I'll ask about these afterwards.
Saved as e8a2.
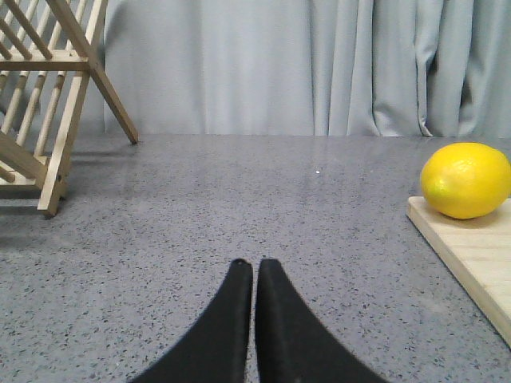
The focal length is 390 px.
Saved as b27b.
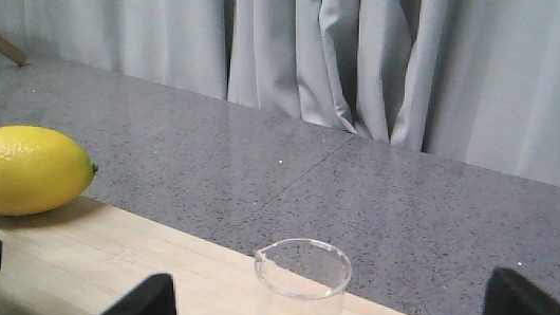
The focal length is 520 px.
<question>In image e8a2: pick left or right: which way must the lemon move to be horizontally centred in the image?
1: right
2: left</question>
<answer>2</answer>
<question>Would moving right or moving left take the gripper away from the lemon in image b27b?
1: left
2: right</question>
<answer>2</answer>
